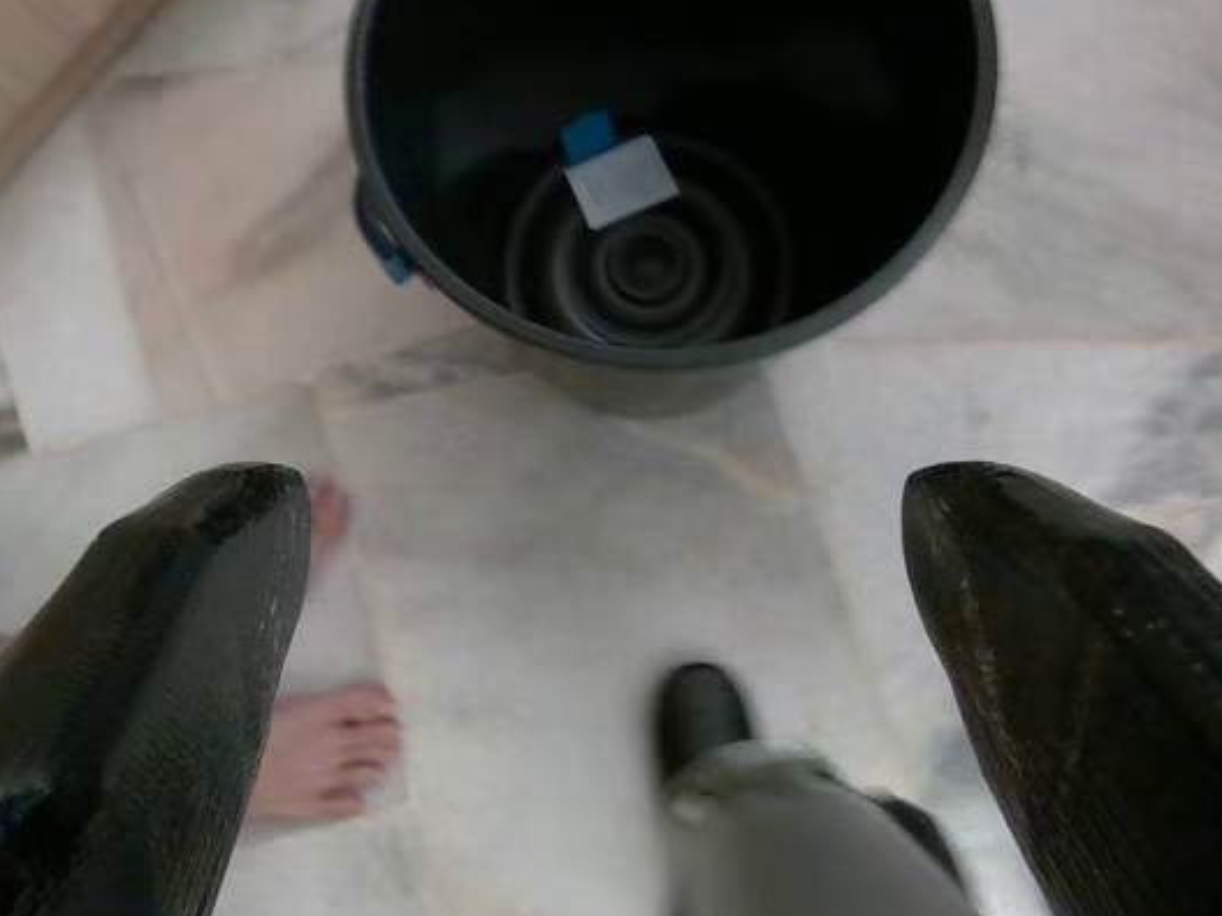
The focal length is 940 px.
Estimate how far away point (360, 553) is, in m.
0.685
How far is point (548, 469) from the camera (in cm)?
68.1
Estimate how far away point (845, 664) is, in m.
0.642
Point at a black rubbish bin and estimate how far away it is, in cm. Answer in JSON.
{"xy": [757, 175], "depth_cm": 65.1}
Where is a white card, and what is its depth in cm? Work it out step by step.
Location: (622, 182)
Opposite edges: (577, 202), (664, 164)
Span in pixels = sqrt((664 - 577)^2 + (202 - 164)^2) = 95 px
Actual span ≈ 7.0 cm
Depth = focal length * actual span / span in pixels = 940 * 7.0 / 95 = 69.3 cm
